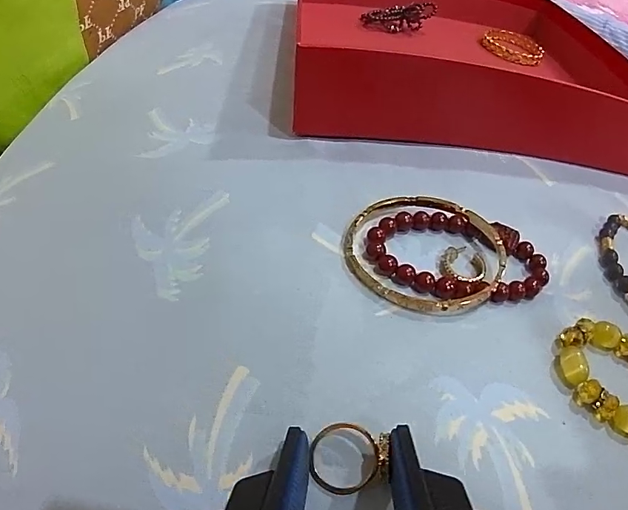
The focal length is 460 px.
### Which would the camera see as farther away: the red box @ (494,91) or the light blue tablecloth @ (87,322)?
The red box.

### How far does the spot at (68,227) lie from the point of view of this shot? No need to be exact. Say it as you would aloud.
One hundred seventy-five millimetres.

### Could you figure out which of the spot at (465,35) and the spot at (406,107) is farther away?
The spot at (465,35).

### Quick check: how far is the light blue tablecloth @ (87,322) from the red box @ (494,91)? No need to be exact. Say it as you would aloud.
Two hundred millimetres.

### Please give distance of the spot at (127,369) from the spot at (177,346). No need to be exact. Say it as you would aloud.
Eighteen millimetres.

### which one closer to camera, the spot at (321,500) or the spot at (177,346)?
The spot at (321,500).

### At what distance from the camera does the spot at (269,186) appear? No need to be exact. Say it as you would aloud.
One hundred ninety-six millimetres.

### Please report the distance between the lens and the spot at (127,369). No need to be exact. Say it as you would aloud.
One hundred thirty-five millimetres.

